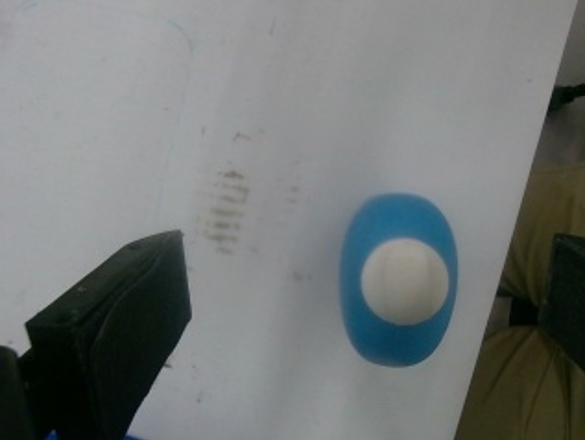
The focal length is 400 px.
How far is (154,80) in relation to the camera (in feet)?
1.196

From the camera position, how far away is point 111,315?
0.229ft

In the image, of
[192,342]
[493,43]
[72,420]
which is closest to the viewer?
[72,420]

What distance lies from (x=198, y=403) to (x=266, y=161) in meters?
0.224

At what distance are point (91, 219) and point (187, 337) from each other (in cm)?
13.9

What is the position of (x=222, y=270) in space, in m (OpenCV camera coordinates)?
(-0.061, 0.045, 0.358)

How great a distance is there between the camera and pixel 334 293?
13.45 inches

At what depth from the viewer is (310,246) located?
344mm

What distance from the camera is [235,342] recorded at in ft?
1.173

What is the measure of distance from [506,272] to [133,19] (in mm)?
486

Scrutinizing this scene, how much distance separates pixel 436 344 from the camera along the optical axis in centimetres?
18.1

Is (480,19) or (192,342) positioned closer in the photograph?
(480,19)

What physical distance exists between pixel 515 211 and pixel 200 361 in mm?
301

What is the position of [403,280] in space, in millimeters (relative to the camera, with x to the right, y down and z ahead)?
(41, 22, 145)

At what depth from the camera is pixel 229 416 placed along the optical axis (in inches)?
14.16

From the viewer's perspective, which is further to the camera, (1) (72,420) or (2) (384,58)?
(2) (384,58)

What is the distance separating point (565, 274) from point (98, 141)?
1.259ft

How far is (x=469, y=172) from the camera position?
1.053ft

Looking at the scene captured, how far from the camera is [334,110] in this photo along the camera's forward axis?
338 mm

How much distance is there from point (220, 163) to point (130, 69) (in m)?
0.119

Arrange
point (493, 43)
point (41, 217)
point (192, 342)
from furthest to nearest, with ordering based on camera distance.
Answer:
point (41, 217) > point (192, 342) > point (493, 43)

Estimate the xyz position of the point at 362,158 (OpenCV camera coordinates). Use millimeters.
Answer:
(60, -52, 335)
